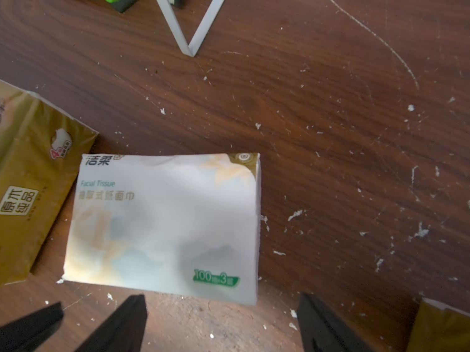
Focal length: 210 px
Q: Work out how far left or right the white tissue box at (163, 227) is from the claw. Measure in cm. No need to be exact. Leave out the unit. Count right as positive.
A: -4
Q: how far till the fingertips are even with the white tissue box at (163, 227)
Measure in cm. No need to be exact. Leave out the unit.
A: 5
